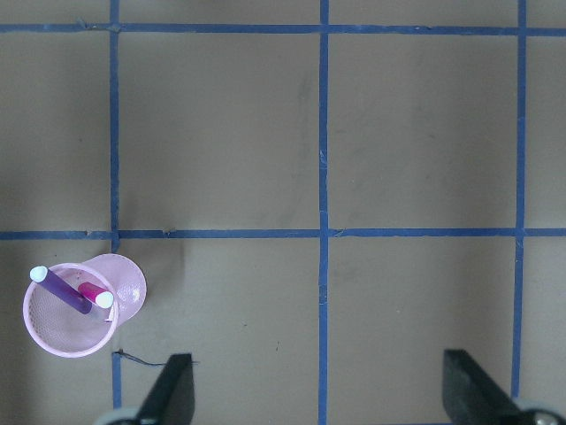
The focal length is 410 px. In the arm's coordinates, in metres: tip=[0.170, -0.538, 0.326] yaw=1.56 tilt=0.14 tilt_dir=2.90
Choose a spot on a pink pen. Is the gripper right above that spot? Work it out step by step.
Pink pen: pixel (99, 296)
Spot straight below the gripper: (287, 268)
Error right in the image: about -0.180 m
Error up in the image: about -0.010 m
Image right, in the arm's axes = (cos(yaw), sin(yaw)) = (cos(1.56), sin(1.56)) = (0.011, 1.000)
Image up, in the arm's axes = (-sin(yaw), cos(yaw)) = (-1.000, 0.011)
Move = error right * image right + error up * image up = -0.180 * (0.011, 1.000) + (-0.010) * (-1.000, 0.011) = (0.008, -0.180) m
Goal = tip + move = (0.170, -0.538) + (0.008, -0.180) = (0.178, -0.718) m
Distance to move = sqrt(0.008^2 + (-0.180)^2) = 0.180 m
Lined up (within 0.02 m)? 0.180 >= 0.02, so no
